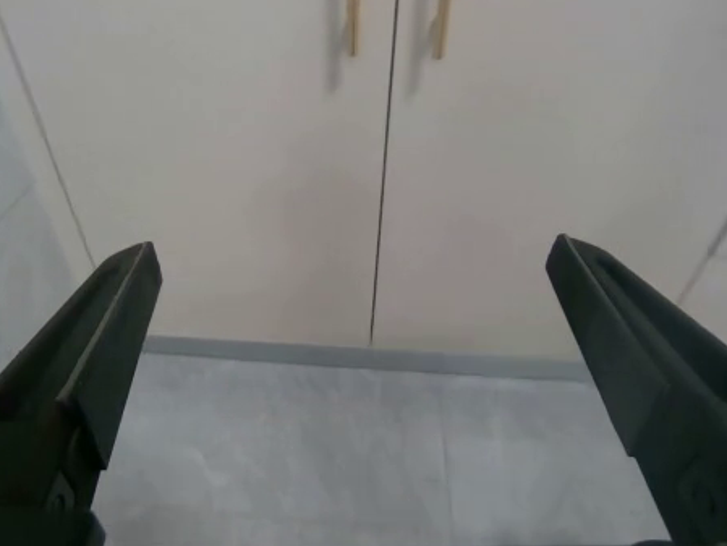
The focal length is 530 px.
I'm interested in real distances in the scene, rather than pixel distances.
**how far pixel (245, 46) from pixel (494, 120)**
Roughly 258 millimeters

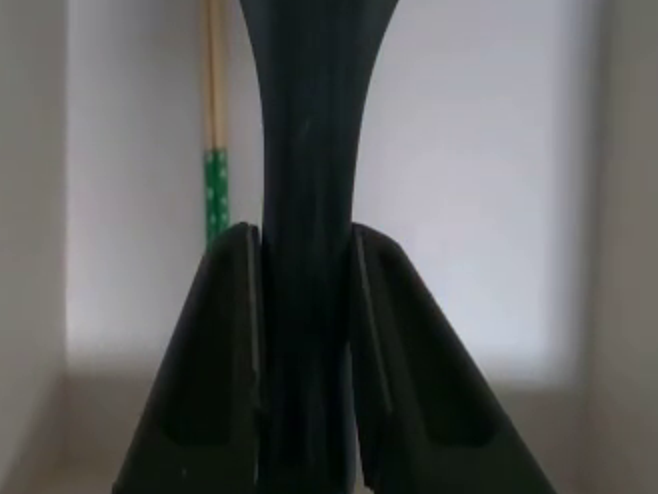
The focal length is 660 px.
**how far pixel (507, 85) from pixel (589, 89)**
Roughly 46 millimeters

